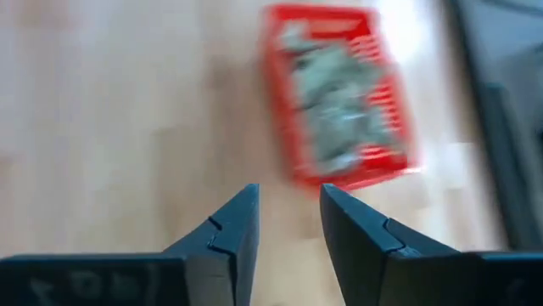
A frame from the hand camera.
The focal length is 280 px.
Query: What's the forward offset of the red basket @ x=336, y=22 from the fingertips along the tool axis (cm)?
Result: Approximately 17.7 centimeters.
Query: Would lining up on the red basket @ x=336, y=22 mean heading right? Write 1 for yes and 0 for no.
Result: 1
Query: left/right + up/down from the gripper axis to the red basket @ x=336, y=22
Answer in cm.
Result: 4.9 centimeters right / 7.7 centimeters up.
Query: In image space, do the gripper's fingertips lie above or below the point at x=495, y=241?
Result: Above.
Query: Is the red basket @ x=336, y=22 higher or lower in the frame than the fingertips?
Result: Higher.
